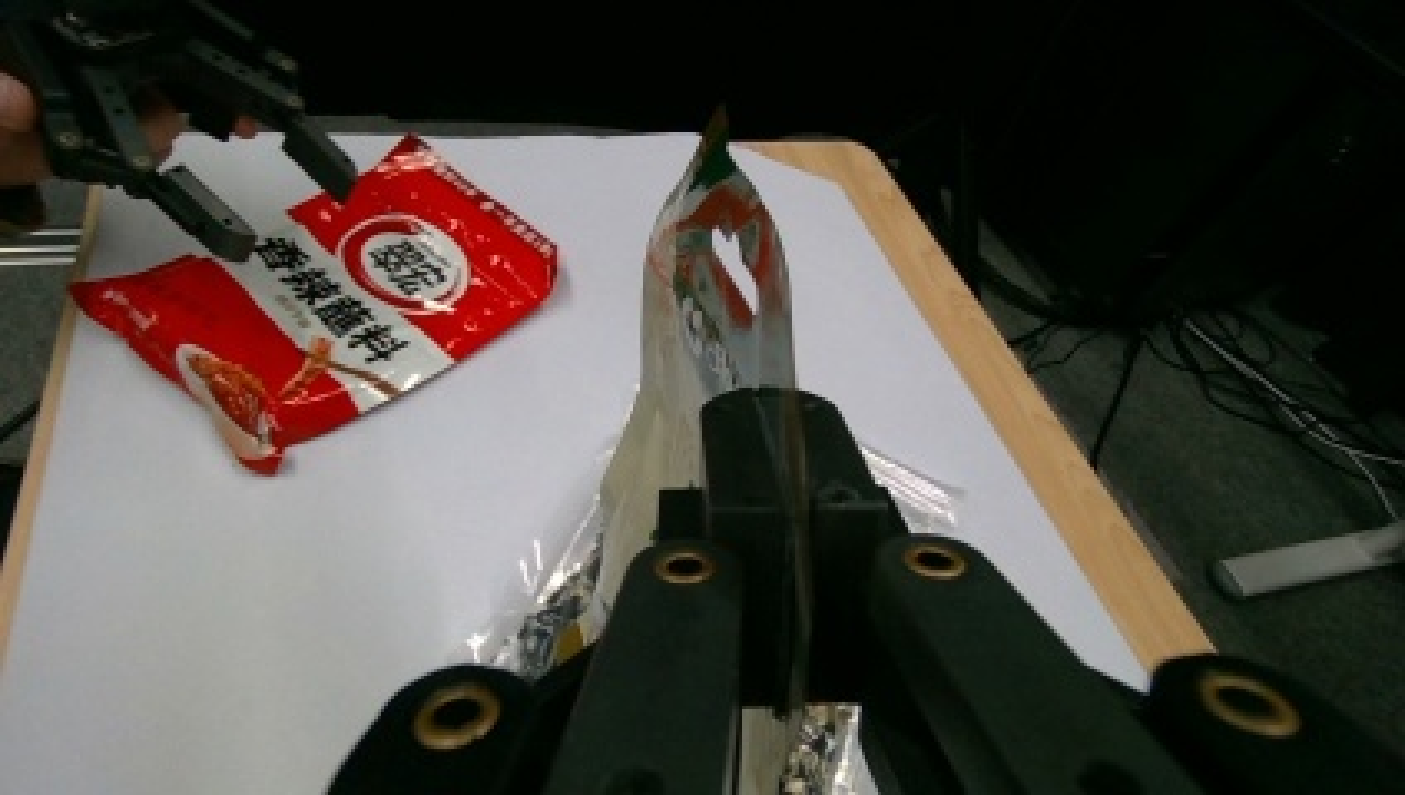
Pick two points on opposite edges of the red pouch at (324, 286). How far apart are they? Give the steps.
Real size ≈ 20.8 cm
Edge pixels: (169, 380), (482, 193)
Size in pixels = √((482 − 169)² + (380 − 193)²) = 365 px
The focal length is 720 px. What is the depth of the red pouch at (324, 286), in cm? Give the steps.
Depth = focal length × real size / size in pixels = 720 × 20.8 / 365 = 41.0 cm
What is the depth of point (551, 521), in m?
0.363
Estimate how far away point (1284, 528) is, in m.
1.403
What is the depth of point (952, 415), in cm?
46.4
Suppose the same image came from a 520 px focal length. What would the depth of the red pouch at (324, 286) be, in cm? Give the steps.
Depth = focal length × real size / size in pixels = 520 × 20.8 / 365 = 29.6 cm
